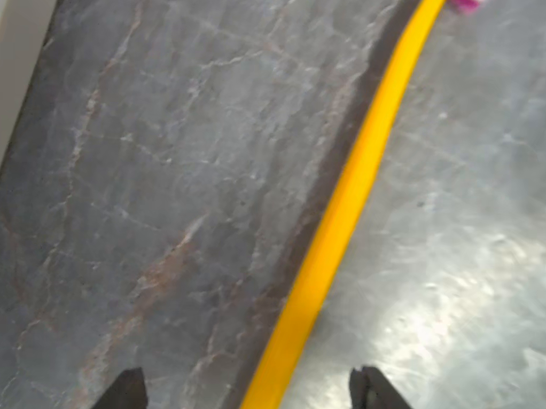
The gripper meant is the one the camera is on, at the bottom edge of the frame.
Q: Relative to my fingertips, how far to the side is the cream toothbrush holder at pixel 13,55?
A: left: 0.075 m
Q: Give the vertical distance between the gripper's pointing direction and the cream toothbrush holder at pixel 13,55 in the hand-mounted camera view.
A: up: 0.071 m
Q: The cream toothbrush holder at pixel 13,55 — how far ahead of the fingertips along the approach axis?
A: 0.061 m
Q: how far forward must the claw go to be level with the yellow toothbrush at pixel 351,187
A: 0.031 m
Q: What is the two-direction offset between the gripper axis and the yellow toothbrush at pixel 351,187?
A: right: 0.032 m and up: 0.041 m
